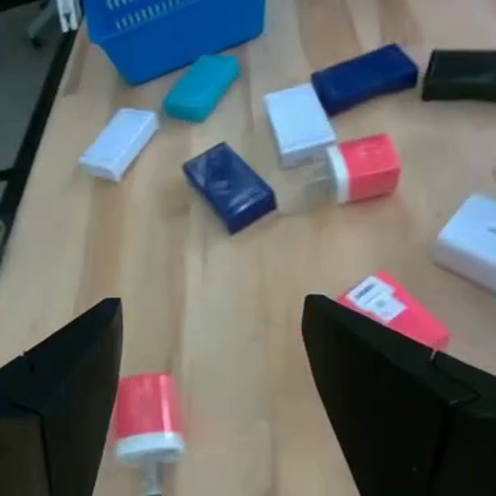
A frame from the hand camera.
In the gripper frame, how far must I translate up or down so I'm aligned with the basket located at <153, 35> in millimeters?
up 90 mm
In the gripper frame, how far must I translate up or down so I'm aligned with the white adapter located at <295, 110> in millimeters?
up 36 mm
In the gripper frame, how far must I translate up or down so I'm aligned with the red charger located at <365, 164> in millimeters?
up 13 mm
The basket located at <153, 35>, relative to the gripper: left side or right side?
left
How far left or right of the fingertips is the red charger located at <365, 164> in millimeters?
right 89 mm
